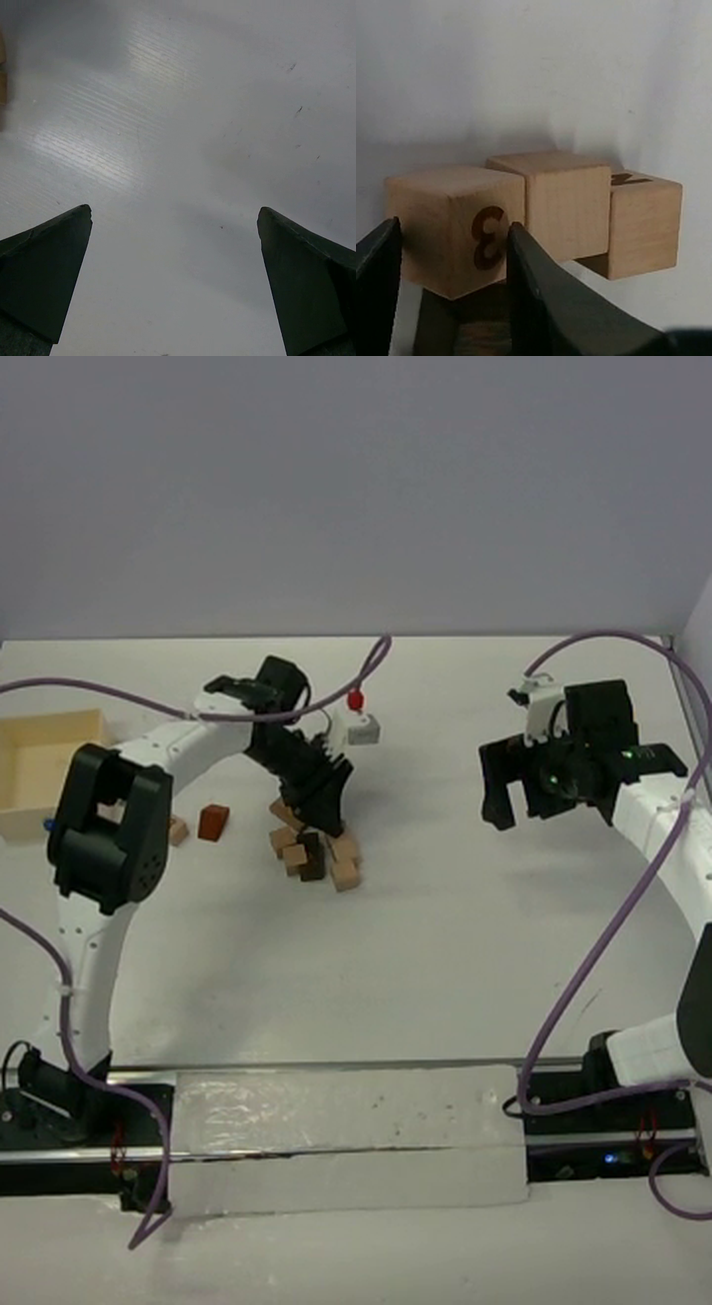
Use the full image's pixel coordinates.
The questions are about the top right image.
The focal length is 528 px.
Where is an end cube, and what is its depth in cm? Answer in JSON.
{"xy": [645, 224], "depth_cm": 16.9}
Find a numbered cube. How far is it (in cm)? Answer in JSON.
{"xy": [447, 227], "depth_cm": 13.6}
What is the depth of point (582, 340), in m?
0.070
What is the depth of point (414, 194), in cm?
14.4
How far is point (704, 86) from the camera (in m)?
0.210
